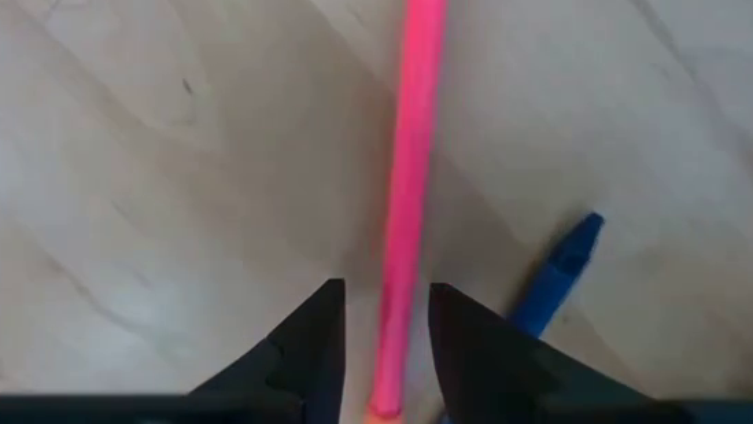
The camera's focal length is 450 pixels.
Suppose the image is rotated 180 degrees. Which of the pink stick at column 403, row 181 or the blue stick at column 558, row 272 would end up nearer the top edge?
The blue stick
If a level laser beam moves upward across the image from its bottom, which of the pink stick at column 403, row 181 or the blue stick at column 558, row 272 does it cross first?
The blue stick
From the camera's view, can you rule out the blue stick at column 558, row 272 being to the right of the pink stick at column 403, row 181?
No
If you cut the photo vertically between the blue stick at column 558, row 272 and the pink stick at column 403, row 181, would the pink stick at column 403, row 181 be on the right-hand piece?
No
